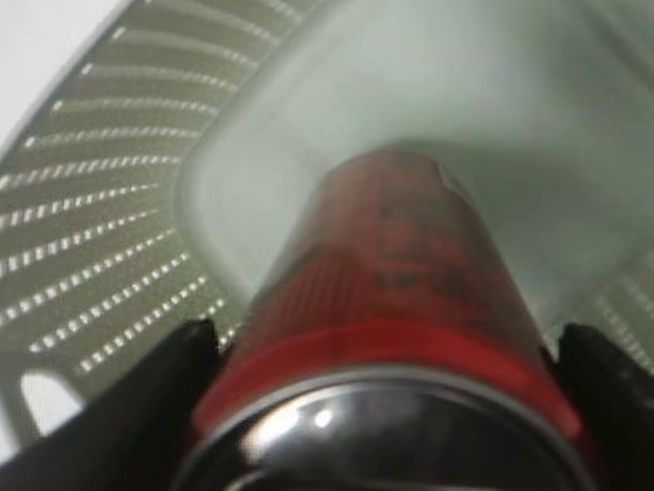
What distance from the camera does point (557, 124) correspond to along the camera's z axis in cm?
21.8

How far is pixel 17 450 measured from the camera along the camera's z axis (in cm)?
16.7

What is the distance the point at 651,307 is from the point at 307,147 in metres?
0.118

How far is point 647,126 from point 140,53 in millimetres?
152

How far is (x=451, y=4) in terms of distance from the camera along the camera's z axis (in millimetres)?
216

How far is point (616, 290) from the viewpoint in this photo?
221 millimetres

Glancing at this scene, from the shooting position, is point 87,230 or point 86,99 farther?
point 87,230

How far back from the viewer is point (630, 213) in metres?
0.219

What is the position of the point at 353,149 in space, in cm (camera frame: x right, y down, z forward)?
(0.9, -3.2, 23.1)

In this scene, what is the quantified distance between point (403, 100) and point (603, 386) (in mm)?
145

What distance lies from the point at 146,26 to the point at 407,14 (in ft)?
0.290

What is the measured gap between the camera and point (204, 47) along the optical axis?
19.9 cm

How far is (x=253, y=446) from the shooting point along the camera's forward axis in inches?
3.25

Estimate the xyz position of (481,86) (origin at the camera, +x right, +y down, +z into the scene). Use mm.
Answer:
(50, -51, 220)

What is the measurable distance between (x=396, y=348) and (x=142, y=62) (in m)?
0.127

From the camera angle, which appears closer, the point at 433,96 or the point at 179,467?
the point at 179,467

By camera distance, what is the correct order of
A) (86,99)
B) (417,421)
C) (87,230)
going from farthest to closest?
(87,230), (86,99), (417,421)

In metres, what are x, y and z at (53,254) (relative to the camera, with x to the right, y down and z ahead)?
(-0.073, 0.002, 0.195)

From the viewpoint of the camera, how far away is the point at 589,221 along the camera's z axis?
0.223 meters

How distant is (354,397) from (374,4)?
169 mm

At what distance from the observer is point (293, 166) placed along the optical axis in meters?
0.236

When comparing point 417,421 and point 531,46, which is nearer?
point 417,421

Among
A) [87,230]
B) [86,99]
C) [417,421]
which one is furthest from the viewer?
[87,230]
